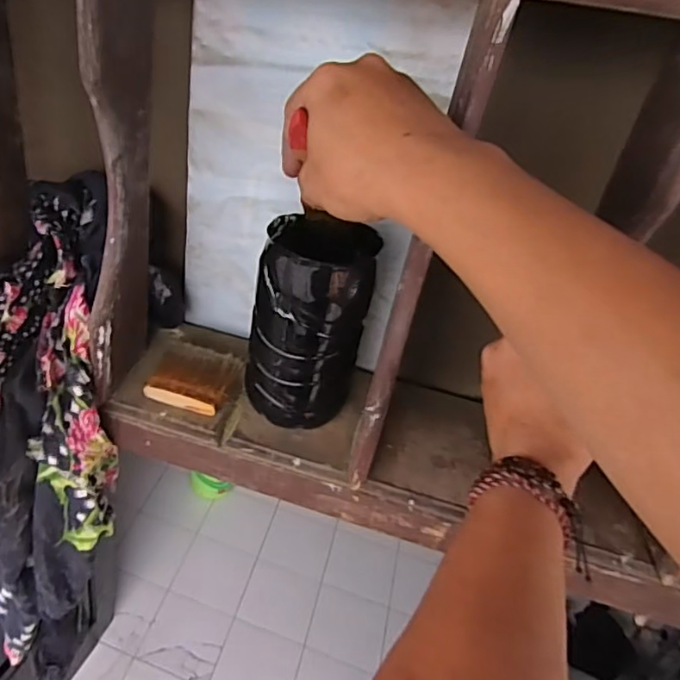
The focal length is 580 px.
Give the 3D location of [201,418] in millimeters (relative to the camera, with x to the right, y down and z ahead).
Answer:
(-111, 62, 454)

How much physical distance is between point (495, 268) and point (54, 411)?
33.8 centimetres

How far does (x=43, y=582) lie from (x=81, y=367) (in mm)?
207

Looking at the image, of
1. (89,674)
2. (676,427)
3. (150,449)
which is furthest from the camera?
(89,674)

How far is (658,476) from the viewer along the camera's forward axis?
20.5 cm

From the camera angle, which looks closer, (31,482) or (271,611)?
(31,482)

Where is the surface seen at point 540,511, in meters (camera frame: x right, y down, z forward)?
(0.097, 0.085, 0.317)

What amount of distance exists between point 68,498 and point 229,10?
401 mm

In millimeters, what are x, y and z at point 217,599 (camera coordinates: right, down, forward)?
(-511, 1051, 2386)

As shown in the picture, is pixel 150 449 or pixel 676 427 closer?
pixel 676 427

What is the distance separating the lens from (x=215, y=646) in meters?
2.27

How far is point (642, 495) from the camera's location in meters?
0.22

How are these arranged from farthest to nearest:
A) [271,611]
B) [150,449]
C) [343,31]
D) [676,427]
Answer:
[271,611] → [150,449] → [343,31] → [676,427]

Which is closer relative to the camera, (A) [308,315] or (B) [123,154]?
(B) [123,154]

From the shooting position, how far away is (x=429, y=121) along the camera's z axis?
25.8cm

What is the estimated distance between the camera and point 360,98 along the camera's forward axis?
26.4 cm

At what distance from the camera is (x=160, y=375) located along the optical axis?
45.9 centimetres

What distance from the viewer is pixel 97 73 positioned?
12.31 inches

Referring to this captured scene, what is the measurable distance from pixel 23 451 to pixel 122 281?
15.4cm

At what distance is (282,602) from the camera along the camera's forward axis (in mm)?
2466

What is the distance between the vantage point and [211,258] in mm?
513

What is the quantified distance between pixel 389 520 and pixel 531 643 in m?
0.19

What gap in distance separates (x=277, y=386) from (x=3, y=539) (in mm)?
256
